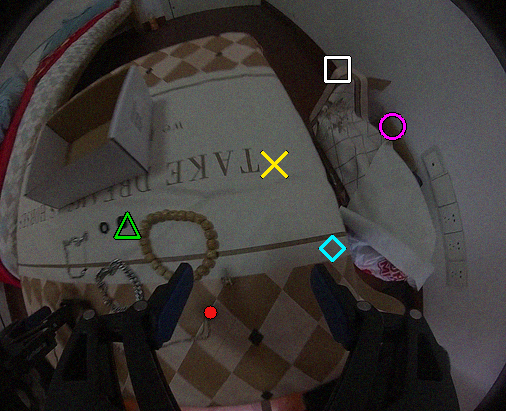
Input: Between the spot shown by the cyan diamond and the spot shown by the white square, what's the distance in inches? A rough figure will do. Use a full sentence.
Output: The distance from the spot shown by the cyan diamond to the spot shown by the white square is 20 inches.
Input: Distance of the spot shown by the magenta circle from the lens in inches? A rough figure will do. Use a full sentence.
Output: In camera coordinates, the spot shown by the magenta circle has a depth of 20 inches.
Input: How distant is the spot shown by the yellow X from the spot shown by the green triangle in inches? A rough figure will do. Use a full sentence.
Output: The straight-line distance between the spot shown by the green triangle and the spot shown by the yellow X is 7 inches.
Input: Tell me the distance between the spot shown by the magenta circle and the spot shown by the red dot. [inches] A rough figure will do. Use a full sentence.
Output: The straight-line distance between the spot shown by the magenta circle and the spot shown by the red dot is 29 inches.
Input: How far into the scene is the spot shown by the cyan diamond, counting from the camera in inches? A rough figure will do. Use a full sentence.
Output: The estimated depth of the spot shown by the cyan diamond from the camera is 7 inches.
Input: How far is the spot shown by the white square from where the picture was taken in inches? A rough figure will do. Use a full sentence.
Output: From the look of it, the spot shown by the white square is 15 inches from the camera.
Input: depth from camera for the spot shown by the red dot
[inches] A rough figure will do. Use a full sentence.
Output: The spot shown by the red dot appears at a camera distance of 6 inches.
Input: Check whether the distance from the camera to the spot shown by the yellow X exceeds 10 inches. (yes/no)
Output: no
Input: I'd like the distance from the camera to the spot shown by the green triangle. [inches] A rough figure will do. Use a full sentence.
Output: From the lens, the spot shown by the green triangle is about 7 inches away.
